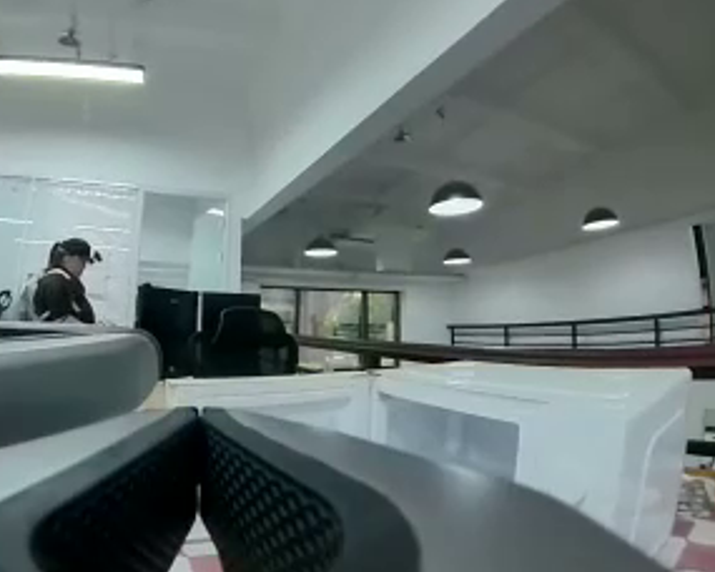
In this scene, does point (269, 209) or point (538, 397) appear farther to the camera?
point (269, 209)

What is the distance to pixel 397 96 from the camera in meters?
1.772

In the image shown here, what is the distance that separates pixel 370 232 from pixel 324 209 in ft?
3.084

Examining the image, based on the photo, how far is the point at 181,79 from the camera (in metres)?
3.273

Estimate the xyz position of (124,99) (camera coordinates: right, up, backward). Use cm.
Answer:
(-228.6, 194.7, -306.0)

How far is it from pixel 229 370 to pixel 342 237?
516.4 centimetres

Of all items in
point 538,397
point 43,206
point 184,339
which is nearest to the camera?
point 538,397

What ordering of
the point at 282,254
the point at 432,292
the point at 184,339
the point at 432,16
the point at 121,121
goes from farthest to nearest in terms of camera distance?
the point at 432,292, the point at 282,254, the point at 121,121, the point at 184,339, the point at 432,16

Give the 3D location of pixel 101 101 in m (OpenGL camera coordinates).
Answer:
(-2.489, 1.899, -2.930)

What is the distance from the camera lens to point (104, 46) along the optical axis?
8.226ft

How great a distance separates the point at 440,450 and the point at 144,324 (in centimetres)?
136.4

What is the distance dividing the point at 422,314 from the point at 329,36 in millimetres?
5611

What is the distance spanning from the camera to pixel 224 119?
12.053 ft

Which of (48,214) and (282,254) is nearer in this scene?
(48,214)

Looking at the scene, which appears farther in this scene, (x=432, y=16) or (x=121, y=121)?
(x=121, y=121)

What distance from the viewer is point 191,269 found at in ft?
11.770

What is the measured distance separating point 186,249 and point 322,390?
3.414 metres

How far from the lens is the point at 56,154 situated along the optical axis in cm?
271.3

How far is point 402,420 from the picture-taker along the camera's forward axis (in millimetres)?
751

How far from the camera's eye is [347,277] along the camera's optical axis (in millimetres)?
6644

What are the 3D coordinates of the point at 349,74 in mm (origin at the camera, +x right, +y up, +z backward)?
(23, 1235, -2092)

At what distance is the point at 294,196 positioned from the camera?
317.4 cm

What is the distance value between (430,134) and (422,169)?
1.001 metres
